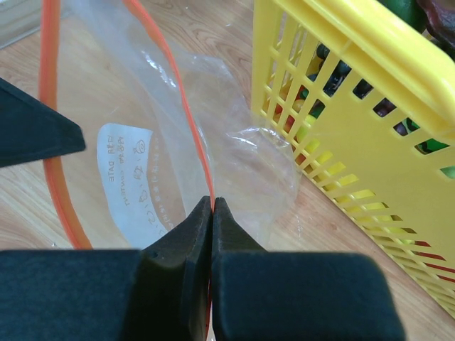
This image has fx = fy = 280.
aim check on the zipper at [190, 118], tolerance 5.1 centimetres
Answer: nope
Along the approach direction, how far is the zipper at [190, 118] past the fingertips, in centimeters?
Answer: around 18.7 centimetres
